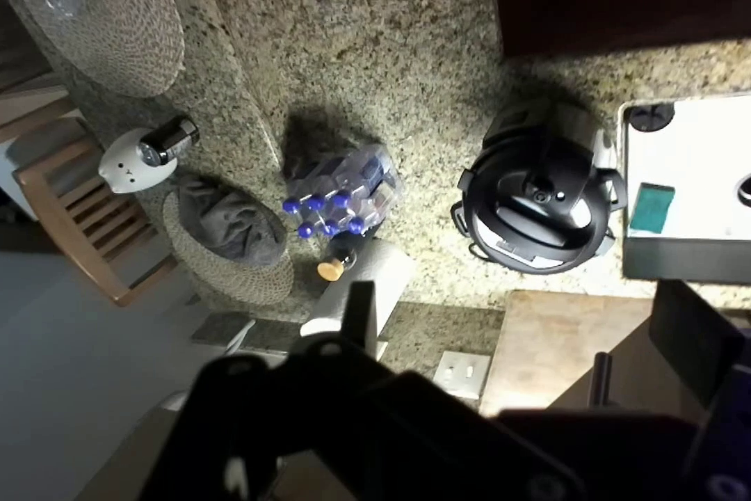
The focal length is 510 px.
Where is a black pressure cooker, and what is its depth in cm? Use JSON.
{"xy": [542, 190], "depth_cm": 73.6}
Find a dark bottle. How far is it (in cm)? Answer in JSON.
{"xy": [344, 248], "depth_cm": 110.7}
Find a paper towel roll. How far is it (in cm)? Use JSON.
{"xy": [384, 265], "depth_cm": 123.3}
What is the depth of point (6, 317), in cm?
191.1
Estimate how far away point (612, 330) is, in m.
1.08
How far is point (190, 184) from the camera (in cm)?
120.3
